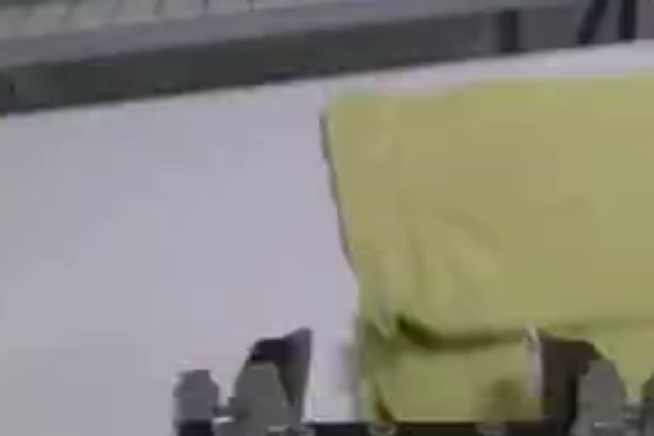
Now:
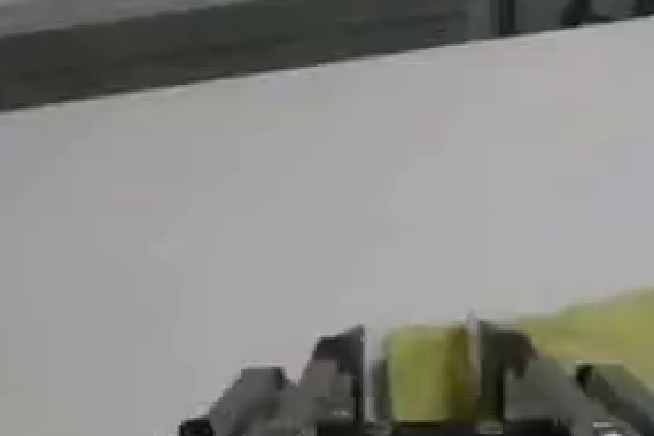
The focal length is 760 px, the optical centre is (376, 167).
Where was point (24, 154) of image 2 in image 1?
[83, 141]
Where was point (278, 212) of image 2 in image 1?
[283, 182]
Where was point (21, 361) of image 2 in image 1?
[87, 273]
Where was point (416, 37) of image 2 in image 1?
hidden
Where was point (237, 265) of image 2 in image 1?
[249, 215]
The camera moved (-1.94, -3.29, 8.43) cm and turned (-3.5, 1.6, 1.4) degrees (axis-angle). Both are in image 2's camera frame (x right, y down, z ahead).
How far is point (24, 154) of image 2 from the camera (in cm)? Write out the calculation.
In image 1: (83, 141)
Lens distortion: small
With the camera's turn undone = (83, 141) rotated by (3.5, -1.6, -1.4) degrees = (56, 101)
Disparity in y = 101 − 154 = -53 px
Pixels from centre = 101 − 167 = -66 px
Depth = (focal length × move down − pixels from centre × move ahead) ÷ disparity = (760 × (-3.29) − (-66) × 8.43) ÷ (-53) = (-2500.4 − (-556.38)) ÷ (-53) = -1944.02 ÷ (-53) = 36.7 cm
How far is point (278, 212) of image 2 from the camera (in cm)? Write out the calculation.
In image 1: (283, 182)
Lens distortion: small
With the camera's turn undone = (283, 182) rotated by (3.5, -1.6, -1.4) degrees = (261, 138)
Disparity in y = 138 − 212 = -74 px
Pixels from centre = 138 − 167 = -29 px
Depth = (focal length × move down − pixels from centre × move ahead) ÷ disparity = (760 × (-3.29) − (-29) × 8.43) ÷ (-74) = (-2500.4 − (-244.47)) ÷ (-74) = -2255.93 ÷ (-74) = 30.5 cm
